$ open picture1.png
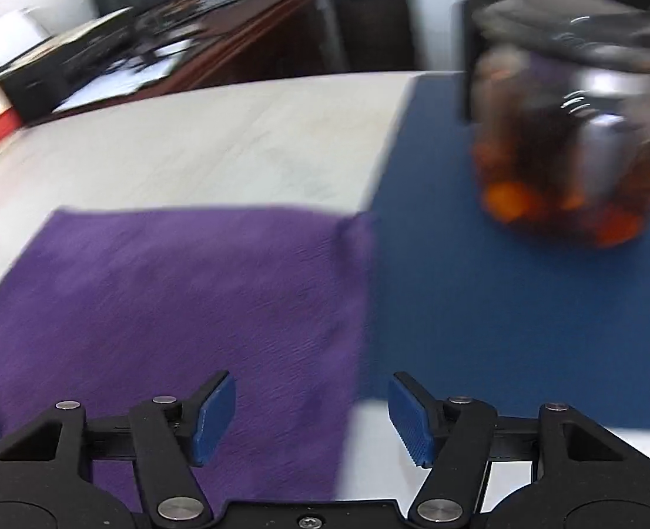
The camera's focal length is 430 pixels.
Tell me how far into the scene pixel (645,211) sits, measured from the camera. It's about 20.6 cm away.
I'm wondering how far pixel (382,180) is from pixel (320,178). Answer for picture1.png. It comes to 4.9 cm.
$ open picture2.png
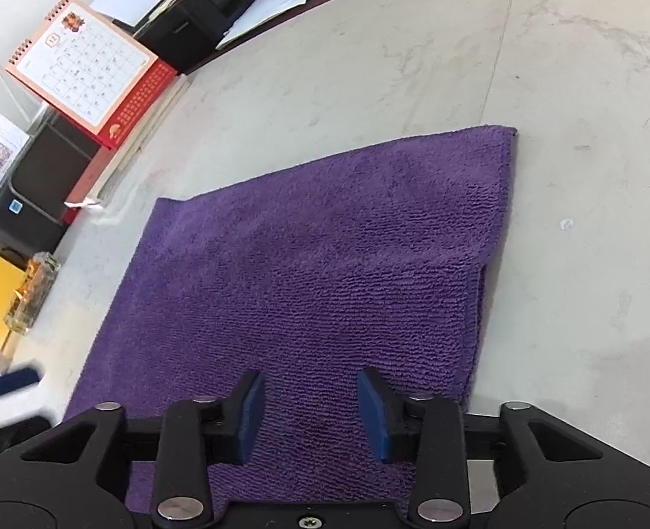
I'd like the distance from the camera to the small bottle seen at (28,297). About 57.0 cm from the camera.
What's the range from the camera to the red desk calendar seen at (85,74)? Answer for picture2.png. Its depth is about 57.4 cm.
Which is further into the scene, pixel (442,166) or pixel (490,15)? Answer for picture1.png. Pixel (442,166) is deeper.
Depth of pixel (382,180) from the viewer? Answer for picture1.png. I'd estimate 31.1 cm.
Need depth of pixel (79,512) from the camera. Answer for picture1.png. Roughly 4.7 cm from the viewpoint.
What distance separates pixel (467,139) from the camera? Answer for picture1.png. Looks like 33.1 cm.
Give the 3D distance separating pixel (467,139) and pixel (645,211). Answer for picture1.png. They're about 16.0 cm apart.
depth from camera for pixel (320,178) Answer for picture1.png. It's about 33.0 cm away.
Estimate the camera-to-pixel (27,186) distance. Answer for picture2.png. I'd estimate 65.6 cm.
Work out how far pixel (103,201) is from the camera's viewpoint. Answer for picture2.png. Its depth is about 60.3 cm.
